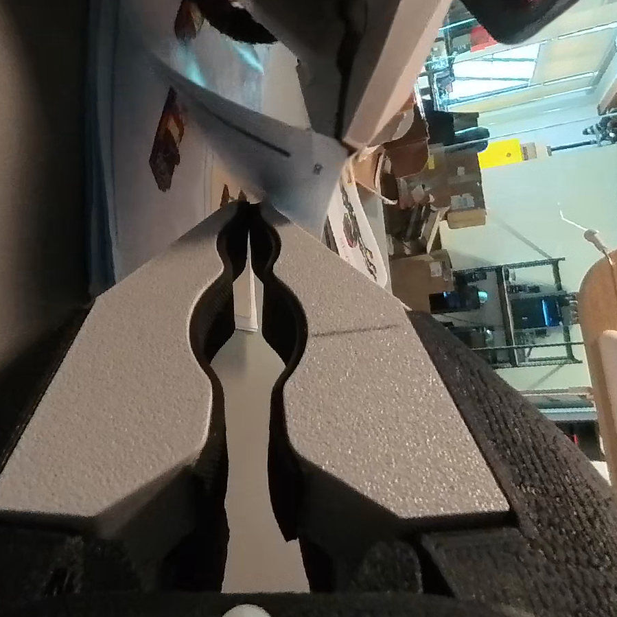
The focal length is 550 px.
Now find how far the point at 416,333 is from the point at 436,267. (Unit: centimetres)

403 centimetres

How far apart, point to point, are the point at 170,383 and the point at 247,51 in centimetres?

19 centimetres

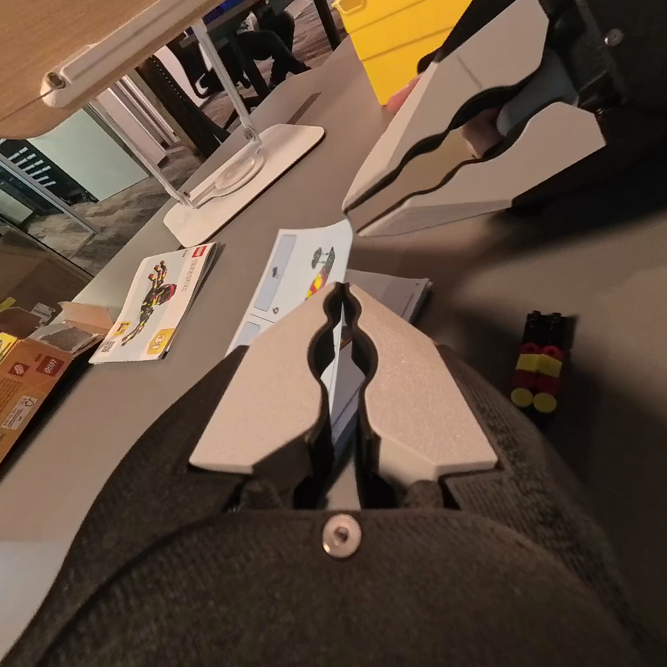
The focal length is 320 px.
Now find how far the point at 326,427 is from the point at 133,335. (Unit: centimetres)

31 centimetres

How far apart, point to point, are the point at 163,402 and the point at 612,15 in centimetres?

32 centimetres

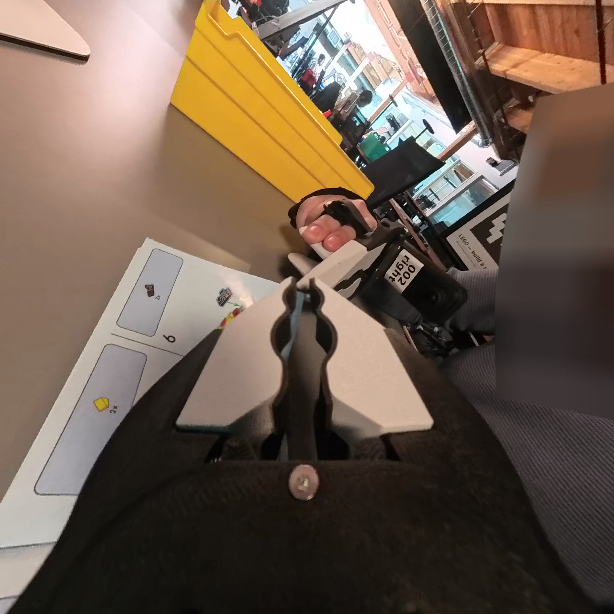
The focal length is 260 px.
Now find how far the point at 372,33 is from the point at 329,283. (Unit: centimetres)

700 centimetres

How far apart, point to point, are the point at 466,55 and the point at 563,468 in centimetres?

698 centimetres

